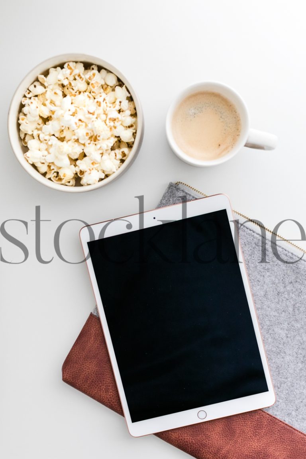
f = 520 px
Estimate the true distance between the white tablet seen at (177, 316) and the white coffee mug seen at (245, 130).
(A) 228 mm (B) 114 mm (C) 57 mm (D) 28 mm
A
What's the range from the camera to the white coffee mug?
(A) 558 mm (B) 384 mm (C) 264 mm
A
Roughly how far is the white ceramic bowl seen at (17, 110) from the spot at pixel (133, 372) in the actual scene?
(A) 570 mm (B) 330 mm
B
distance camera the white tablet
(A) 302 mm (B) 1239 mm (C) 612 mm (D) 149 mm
C
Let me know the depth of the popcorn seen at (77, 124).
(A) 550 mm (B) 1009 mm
A
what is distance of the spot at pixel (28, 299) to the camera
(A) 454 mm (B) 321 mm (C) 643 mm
C
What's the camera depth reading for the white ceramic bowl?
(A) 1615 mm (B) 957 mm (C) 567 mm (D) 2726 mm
C
